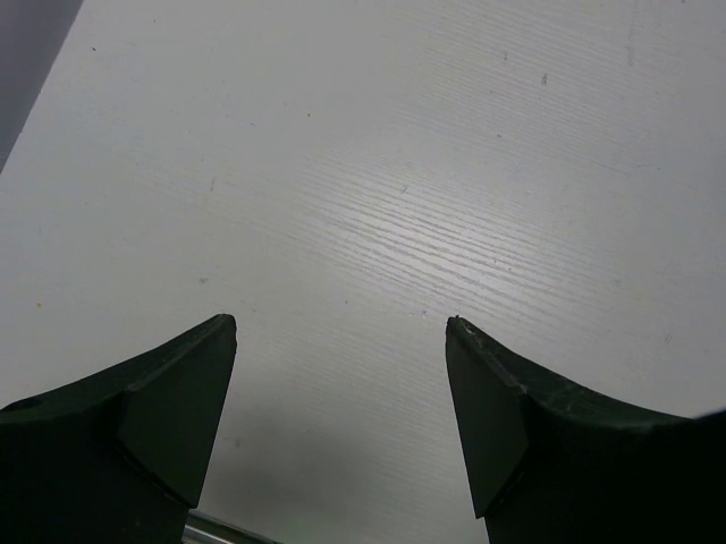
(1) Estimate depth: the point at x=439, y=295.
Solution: 11.3 inches.
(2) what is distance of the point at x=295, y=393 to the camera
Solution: 11.0 inches.
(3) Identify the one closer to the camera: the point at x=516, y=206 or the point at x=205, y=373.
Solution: The point at x=205, y=373.
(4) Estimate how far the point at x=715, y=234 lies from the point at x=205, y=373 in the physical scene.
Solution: 13.1 inches.
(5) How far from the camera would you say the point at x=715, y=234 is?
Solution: 11.5 inches.
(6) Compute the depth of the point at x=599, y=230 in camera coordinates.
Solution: 11.5 inches.
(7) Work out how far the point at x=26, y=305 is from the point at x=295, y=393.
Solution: 7.2 inches.
